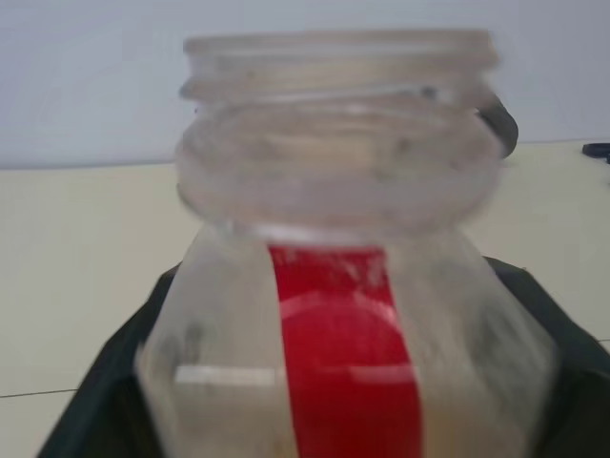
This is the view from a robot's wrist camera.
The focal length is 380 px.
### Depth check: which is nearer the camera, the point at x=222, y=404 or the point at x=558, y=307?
the point at x=558, y=307

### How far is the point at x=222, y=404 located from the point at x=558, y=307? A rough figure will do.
roughly 79 mm

